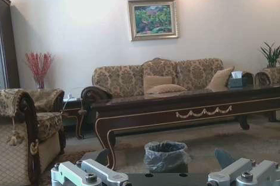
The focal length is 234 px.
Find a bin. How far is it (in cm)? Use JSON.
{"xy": [166, 156], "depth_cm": 118.4}
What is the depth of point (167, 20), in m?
3.892
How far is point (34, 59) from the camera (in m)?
3.402
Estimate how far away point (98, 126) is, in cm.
169.5
